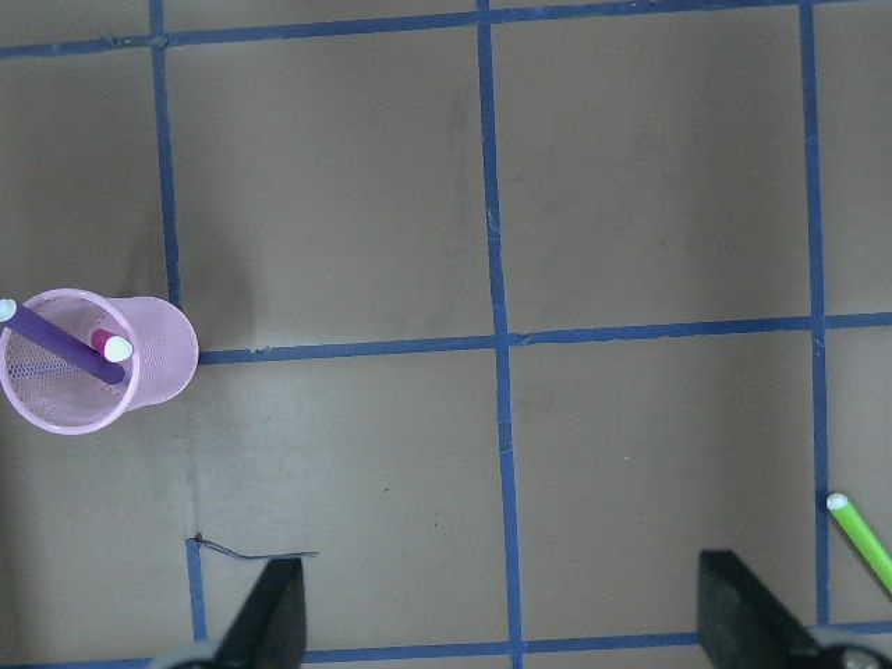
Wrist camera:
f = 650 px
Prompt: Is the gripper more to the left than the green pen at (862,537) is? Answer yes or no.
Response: yes

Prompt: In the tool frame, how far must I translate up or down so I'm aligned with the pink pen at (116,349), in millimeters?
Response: Go 22mm up.

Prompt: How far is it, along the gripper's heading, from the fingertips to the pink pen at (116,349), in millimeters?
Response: Something like 244mm.

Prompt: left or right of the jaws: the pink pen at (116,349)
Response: Left, I think.

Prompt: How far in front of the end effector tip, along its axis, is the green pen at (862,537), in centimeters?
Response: Close to 31cm.

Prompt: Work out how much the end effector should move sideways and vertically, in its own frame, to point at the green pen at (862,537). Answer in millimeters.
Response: Shift 296mm right and 129mm down.

